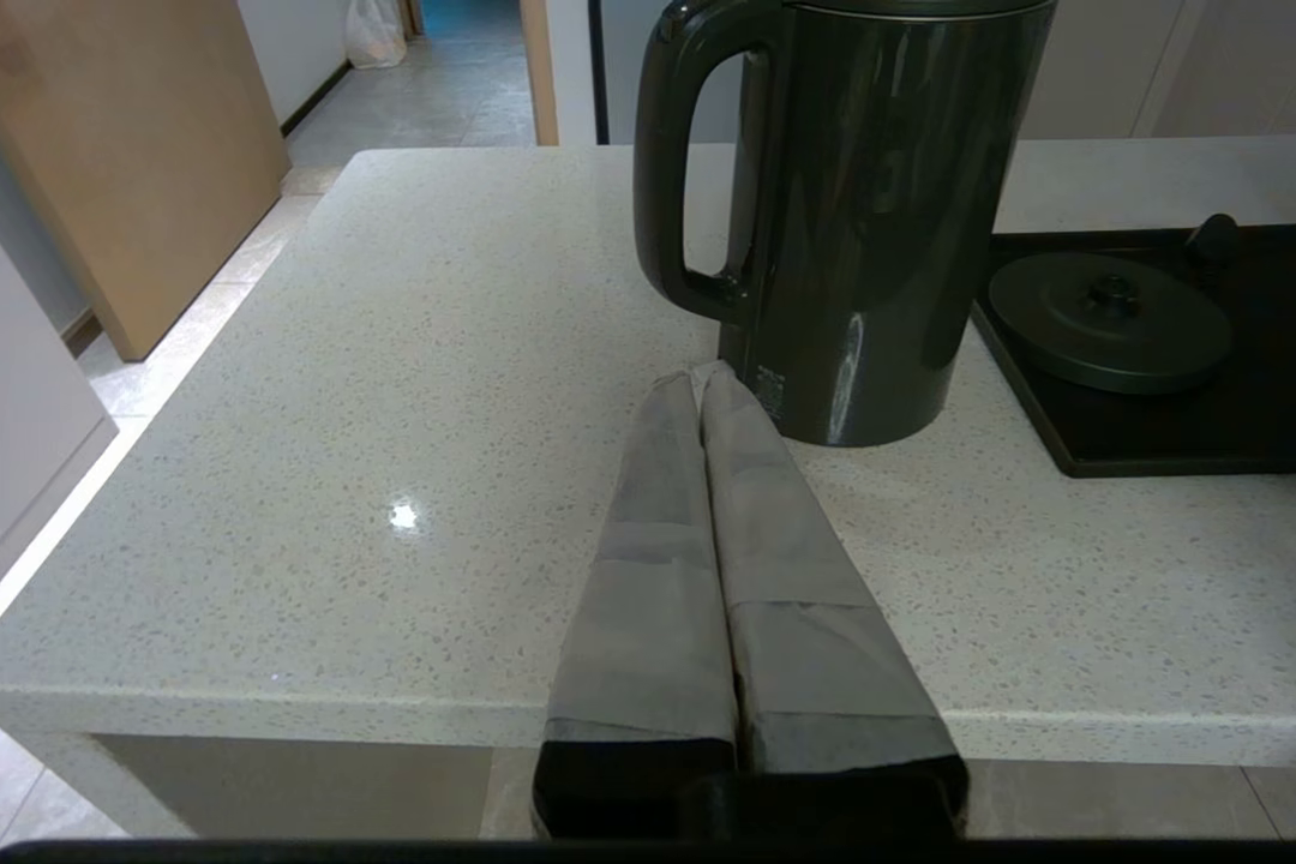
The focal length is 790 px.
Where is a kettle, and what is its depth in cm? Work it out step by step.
Position in the image: (876, 216)
Opposite edges: (634, 223), (994, 223)
Size in the image = 994 − 634 = 360 px
Physical size ≈ 17.2 cm
Depth = focal length × physical size ÷ size in the image = 790 × 17.2 ÷ 360 = 37.7 cm
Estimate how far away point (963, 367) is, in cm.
50.4
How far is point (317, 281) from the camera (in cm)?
62.3
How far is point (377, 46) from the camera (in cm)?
436.5
